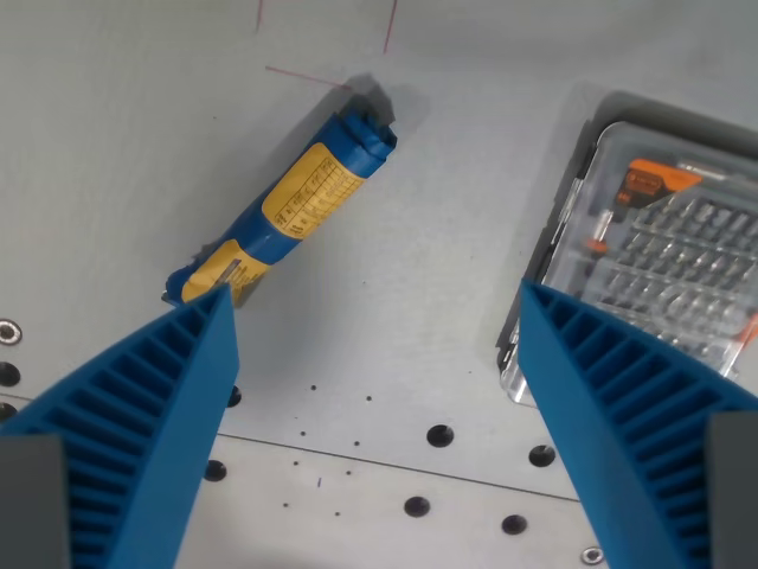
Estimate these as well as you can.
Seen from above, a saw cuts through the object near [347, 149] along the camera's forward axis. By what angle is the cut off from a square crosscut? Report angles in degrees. Approximately 43°
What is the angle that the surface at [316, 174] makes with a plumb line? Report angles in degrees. Approximately 55°
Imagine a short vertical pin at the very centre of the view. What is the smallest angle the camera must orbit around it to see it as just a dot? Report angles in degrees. Approximately 26°
